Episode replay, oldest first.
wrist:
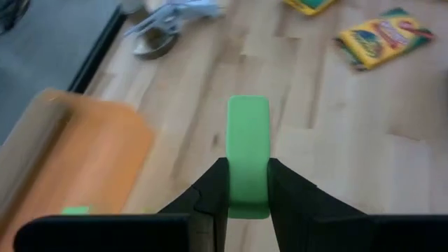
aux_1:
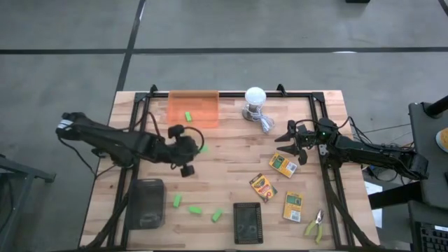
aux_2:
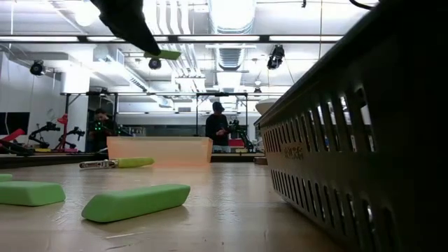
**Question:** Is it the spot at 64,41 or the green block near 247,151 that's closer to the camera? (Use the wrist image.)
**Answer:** The green block near 247,151.

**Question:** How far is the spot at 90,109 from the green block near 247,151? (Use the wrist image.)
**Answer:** 36.4 centimetres.

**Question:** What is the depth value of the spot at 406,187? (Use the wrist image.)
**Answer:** 25.8 centimetres.

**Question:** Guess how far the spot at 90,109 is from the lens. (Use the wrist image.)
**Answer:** 37.9 centimetres.

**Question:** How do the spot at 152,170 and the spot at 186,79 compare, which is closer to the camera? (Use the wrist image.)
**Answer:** The spot at 152,170.

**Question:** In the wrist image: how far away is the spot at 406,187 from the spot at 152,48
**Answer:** 43.1 centimetres.

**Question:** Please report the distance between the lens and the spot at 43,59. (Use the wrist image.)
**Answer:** 208.9 centimetres.

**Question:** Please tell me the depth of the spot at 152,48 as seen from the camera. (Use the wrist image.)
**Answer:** 41.1 centimetres.

